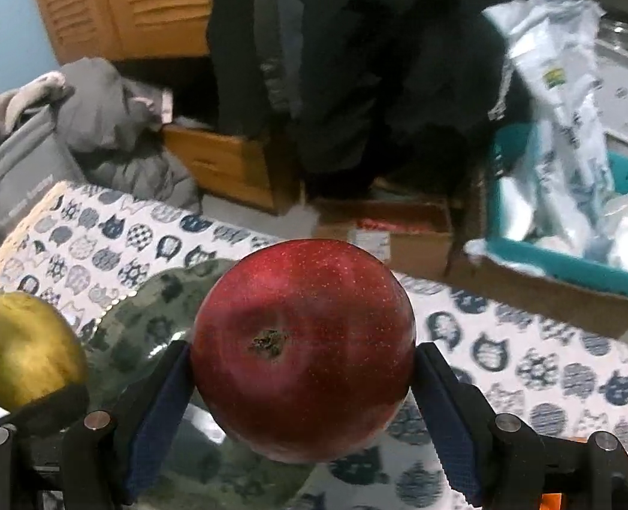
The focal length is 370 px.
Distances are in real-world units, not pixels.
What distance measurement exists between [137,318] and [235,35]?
0.44m

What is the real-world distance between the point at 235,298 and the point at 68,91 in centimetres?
80.1

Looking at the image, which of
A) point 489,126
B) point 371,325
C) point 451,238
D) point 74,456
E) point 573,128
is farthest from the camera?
point 451,238

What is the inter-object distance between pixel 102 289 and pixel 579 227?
0.62 meters

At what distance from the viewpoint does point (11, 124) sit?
481 mm

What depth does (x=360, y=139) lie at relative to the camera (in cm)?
52.4

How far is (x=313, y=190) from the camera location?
2.856ft

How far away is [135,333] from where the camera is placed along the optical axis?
345 millimetres

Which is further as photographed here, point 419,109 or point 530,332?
point 419,109

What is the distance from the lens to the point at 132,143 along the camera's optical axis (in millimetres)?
749

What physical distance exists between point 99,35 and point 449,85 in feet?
2.71

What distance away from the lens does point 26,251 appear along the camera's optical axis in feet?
1.36

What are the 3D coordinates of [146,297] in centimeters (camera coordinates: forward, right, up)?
(35.2, -17.2, -4.4)

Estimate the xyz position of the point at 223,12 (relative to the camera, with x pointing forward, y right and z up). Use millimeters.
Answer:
(475, -138, 378)

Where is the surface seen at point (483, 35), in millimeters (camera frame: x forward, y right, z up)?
(377, 219, 280)

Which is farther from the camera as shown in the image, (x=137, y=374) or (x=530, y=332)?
(x=137, y=374)

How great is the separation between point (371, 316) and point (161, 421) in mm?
59

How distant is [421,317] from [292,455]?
233mm

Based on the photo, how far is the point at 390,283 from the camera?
104 mm

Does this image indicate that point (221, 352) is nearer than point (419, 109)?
Yes

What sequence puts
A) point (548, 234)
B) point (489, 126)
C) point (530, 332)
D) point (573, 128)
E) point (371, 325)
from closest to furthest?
1. point (371, 325)
2. point (530, 332)
3. point (573, 128)
4. point (548, 234)
5. point (489, 126)

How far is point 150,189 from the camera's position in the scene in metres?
0.83

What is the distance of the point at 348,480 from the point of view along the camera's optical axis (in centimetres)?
22.9
